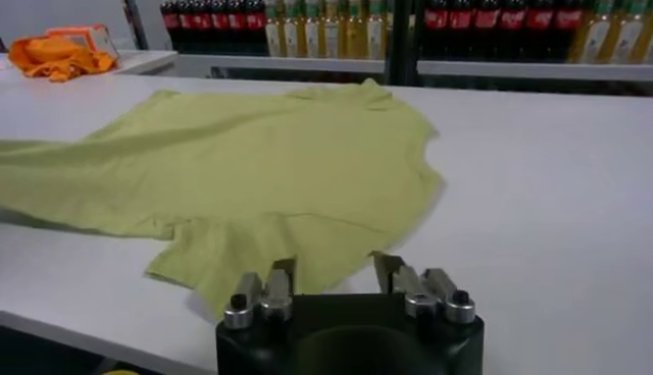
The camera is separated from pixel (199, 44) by 130.1 centimetres.
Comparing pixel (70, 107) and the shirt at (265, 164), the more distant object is pixel (70, 107).
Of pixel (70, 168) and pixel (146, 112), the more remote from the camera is pixel (146, 112).
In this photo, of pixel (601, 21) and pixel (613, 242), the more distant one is pixel (601, 21).
